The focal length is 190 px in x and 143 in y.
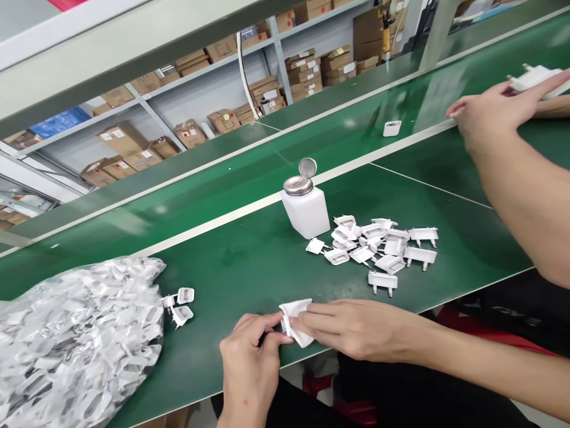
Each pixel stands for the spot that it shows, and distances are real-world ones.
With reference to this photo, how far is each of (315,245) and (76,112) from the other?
3.447 metres

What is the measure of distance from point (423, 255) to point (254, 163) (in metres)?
0.577

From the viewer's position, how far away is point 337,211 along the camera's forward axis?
0.437 m

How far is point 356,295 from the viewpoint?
1.002ft

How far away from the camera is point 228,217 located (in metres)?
0.480

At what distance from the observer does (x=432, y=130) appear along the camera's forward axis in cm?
56.4

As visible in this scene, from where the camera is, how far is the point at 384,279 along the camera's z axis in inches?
11.77

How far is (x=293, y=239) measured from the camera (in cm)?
39.2

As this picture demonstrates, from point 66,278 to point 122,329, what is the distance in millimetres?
210

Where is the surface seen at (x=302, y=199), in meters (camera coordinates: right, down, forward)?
(0.024, -0.029, 0.288)

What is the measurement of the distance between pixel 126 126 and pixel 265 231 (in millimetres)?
3545

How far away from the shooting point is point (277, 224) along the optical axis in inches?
16.82

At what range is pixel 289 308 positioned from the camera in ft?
0.924

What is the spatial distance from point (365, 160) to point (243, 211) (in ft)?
1.207

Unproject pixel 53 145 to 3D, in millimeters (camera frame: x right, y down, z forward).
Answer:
(-3941, -1556, 2458)

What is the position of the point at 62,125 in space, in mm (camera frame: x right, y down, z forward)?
(-2784, -1494, 1824)

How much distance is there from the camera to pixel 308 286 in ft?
1.070
